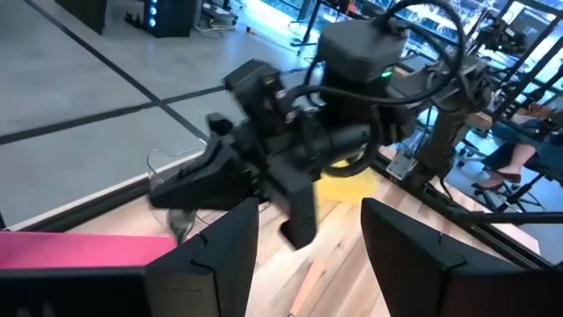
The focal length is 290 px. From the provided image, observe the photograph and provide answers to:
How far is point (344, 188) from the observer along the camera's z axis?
618mm

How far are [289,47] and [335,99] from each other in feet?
14.58

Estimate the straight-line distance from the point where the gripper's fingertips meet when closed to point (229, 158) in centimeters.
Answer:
12.4

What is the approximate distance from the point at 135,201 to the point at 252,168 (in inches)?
13.18

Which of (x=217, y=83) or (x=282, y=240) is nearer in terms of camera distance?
(x=282, y=240)

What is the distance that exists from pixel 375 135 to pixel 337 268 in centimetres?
31.8

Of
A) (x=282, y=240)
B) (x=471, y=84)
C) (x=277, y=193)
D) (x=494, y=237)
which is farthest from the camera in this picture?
(x=494, y=237)

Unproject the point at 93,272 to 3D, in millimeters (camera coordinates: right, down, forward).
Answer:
(-24, 14, 35)

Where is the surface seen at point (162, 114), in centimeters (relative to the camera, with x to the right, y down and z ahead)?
(-88.7, -33.7, 206.5)

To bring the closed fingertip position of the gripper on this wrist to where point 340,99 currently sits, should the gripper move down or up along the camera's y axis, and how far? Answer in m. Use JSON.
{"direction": "up", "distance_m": 0.069}

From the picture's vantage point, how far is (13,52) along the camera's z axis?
204.5 cm

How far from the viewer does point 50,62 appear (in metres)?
2.10

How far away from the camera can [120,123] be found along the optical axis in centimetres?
184.8

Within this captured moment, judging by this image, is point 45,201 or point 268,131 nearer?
point 268,131

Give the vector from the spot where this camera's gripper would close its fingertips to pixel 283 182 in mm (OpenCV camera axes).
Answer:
(-11, -6, 67)

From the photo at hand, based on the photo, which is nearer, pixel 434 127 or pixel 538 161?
pixel 434 127

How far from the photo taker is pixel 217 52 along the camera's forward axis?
3.31 metres

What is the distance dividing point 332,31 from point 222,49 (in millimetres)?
3533

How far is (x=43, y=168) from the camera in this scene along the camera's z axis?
55.11 inches

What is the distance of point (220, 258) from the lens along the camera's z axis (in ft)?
0.20

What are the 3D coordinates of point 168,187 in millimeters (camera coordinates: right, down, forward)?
(-89, 20, 219)

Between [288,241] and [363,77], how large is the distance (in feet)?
0.43

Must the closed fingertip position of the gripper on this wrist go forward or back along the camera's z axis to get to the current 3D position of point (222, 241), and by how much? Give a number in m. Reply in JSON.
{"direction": "back", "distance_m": 0.039}

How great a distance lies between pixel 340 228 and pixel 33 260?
48.0 centimetres

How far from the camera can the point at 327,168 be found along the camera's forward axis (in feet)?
0.86

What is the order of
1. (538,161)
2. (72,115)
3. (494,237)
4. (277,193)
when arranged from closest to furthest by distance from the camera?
(277,193) < (494,237) < (72,115) < (538,161)

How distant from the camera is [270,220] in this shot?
53.4 cm
